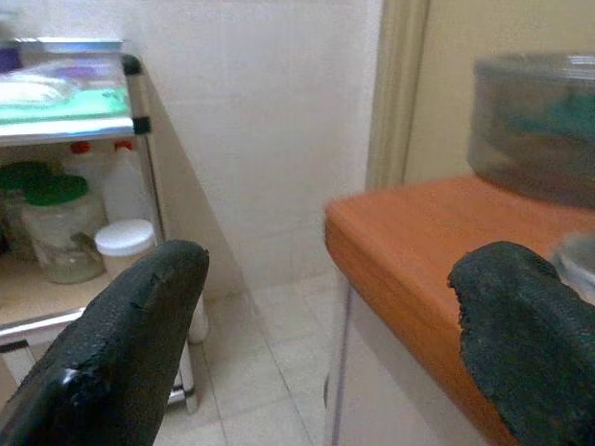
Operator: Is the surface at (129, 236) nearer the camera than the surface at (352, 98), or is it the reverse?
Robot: The surface at (129, 236)
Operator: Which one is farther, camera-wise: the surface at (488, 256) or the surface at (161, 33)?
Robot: The surface at (161, 33)
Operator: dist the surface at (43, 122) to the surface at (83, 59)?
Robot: About 296 mm
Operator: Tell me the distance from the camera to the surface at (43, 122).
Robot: About 574 mm
